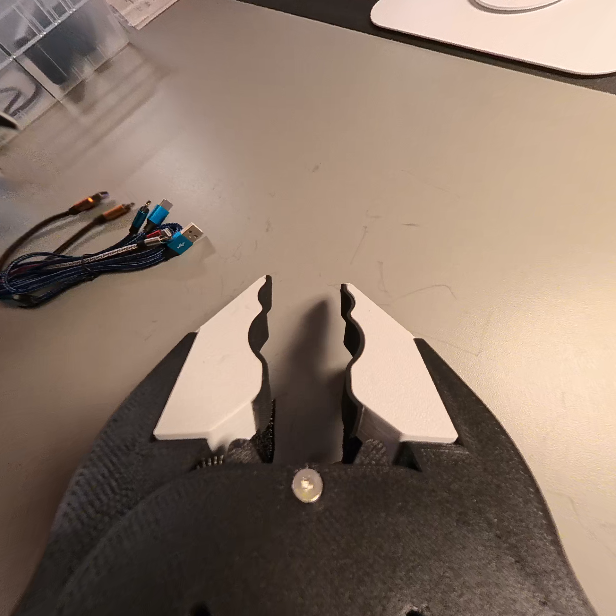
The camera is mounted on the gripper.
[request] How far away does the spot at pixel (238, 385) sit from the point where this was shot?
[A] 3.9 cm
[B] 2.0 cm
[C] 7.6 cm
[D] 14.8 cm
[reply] [C]
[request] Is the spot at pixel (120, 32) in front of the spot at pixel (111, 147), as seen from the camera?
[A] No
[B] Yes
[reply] [A]
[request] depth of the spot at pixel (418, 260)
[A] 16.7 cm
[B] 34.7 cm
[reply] [A]
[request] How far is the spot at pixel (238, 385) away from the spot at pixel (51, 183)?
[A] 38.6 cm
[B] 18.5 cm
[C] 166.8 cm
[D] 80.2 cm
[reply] [A]
